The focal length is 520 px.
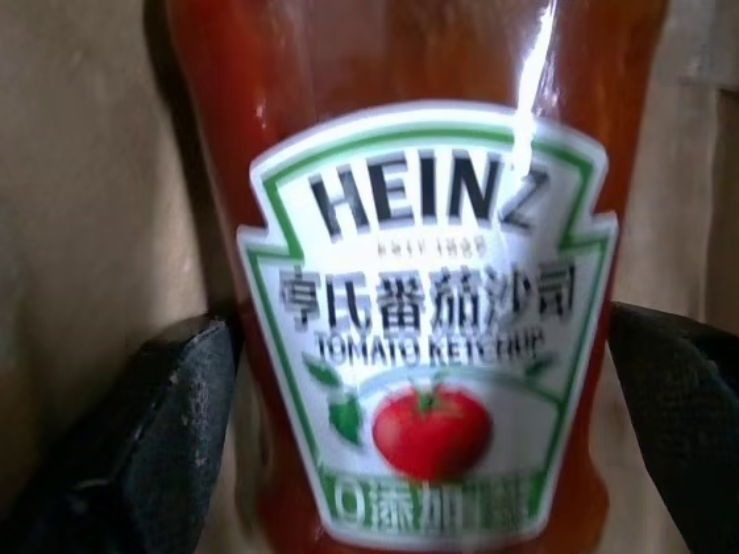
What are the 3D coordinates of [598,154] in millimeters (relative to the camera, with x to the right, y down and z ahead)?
(31, -17, 70)

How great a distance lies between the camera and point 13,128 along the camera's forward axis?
0.246ft

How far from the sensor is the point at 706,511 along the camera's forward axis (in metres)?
0.069

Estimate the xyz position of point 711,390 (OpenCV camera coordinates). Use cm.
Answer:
(4.6, 1.5, 6.9)

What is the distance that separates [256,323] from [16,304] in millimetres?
36

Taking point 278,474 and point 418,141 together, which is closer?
point 418,141

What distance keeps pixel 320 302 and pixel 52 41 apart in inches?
2.23

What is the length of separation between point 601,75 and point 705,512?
0.061 metres

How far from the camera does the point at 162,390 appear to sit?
0.221ft

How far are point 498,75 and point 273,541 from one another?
0.281 feet

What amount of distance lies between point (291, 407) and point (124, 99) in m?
0.054

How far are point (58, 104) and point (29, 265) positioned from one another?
0.083ft

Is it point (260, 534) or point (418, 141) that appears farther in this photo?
point (260, 534)

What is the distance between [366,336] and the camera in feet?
0.237

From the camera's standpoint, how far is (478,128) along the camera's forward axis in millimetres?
64

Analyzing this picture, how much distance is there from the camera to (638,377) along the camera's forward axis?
0.087 meters

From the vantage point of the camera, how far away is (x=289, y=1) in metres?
0.063

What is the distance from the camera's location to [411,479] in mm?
78

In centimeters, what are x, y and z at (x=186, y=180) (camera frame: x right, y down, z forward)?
(-3.1, -1.6, 8.8)

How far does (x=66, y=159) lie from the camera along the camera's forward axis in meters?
0.082
